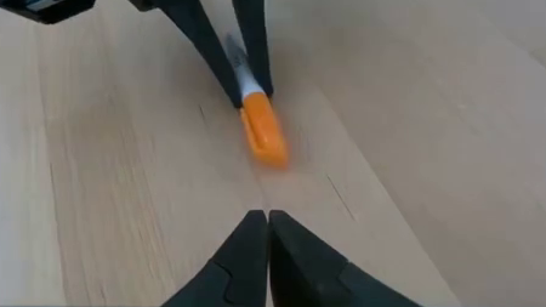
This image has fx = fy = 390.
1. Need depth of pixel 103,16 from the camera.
About 25.1 cm from the camera.
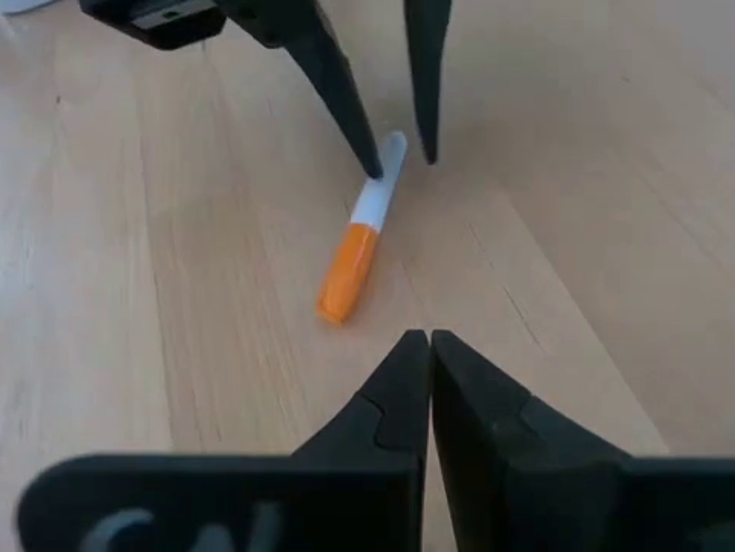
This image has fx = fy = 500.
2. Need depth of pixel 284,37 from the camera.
About 17.4 cm from the camera.
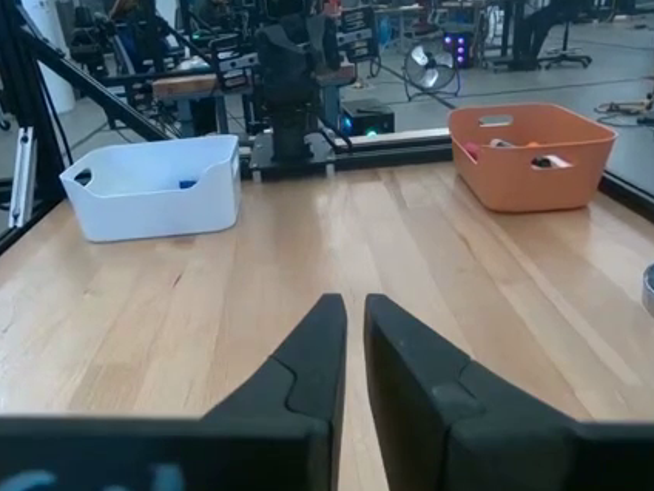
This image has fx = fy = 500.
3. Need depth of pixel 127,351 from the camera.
About 36.2 cm from the camera.
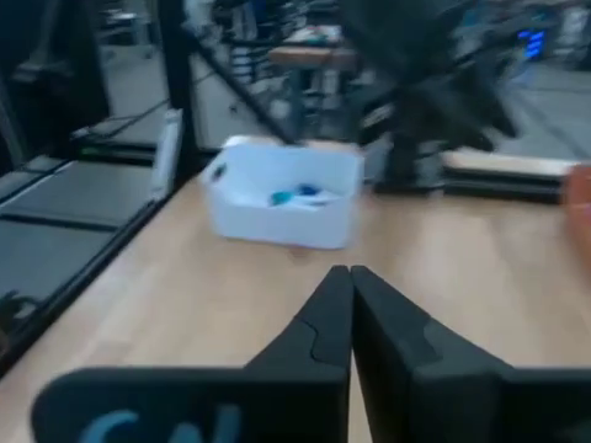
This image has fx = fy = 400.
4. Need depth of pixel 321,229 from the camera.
About 48.6 cm from the camera.
